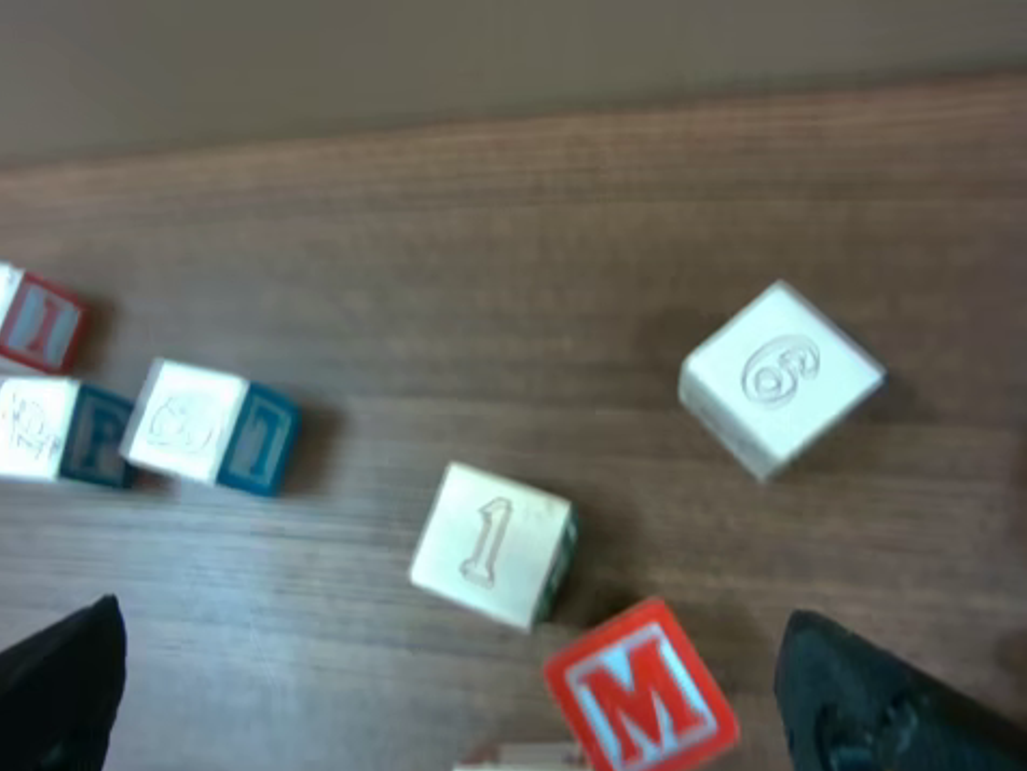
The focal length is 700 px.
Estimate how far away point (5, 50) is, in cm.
23.2
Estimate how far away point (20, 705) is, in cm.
7.3
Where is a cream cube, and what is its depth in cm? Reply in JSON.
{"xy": [775, 379], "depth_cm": 16.0}
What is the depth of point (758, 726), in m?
0.17
